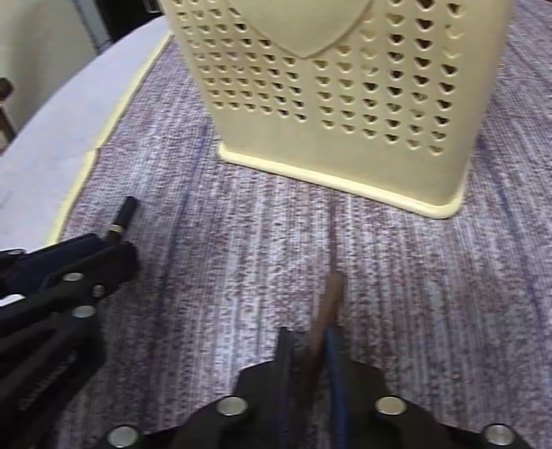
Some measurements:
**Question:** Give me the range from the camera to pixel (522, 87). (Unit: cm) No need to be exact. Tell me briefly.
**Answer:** Along the camera's viewing axis, pixel (522, 87) is 19cm out.

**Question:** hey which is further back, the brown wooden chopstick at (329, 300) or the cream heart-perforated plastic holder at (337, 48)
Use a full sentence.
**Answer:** Between the cream heart-perforated plastic holder at (337, 48) and the brown wooden chopstick at (329, 300), the one that lies farther from the camera is the brown wooden chopstick.

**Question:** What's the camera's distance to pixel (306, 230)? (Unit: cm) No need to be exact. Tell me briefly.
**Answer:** The range from the camera to pixel (306, 230) is 16cm.

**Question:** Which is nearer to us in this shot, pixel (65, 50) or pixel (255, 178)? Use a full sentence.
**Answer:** Comparing how far pixel (65, 50) and pixel (255, 178) are from the camera, the nearer is pixel (255, 178).

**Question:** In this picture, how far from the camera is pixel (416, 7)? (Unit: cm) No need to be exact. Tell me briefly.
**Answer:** The camera depth at pixel (416, 7) is 8cm.

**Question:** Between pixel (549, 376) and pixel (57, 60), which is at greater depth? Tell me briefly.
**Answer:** For pixel (549, 376) versus pixel (57, 60), the deeper object is pixel (57, 60).

